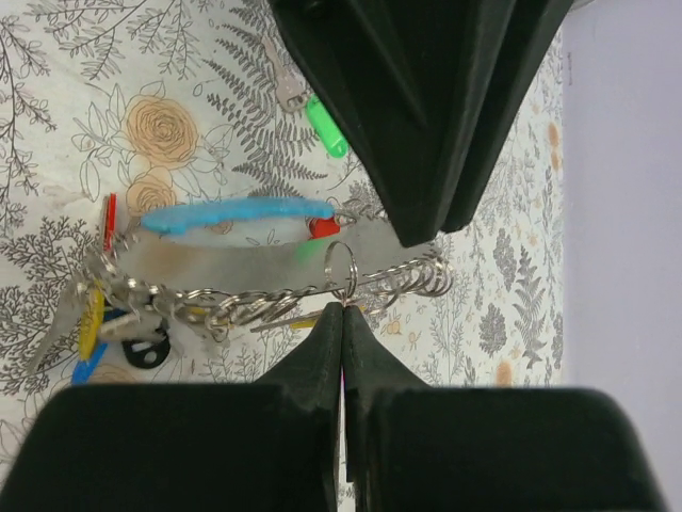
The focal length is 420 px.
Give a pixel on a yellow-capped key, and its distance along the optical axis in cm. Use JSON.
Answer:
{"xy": [94, 320], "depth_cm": 19.4}

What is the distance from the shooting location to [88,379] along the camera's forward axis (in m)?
0.20

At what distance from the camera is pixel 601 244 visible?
612 mm

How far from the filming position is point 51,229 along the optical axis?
19.1cm

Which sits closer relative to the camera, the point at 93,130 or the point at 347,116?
the point at 347,116

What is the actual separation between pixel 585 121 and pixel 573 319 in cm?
31.6

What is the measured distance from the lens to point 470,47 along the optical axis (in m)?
0.09

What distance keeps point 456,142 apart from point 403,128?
1.5 cm

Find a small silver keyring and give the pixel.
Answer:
[341,269]

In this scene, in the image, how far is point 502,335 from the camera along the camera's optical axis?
477 millimetres

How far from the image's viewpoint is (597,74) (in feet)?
2.16

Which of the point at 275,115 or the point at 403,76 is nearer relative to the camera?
the point at 403,76

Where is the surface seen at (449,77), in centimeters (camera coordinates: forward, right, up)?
(9.6, 2.4, 4.3)

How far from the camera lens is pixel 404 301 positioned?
0.36m

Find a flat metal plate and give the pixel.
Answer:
[246,261]

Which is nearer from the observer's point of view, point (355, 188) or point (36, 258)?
point (36, 258)

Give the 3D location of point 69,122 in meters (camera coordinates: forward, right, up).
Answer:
(0.199, -0.133, 0.067)

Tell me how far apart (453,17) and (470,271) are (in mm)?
370

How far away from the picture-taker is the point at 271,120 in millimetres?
279

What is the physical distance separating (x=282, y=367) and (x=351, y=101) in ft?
0.25

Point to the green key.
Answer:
[325, 127]
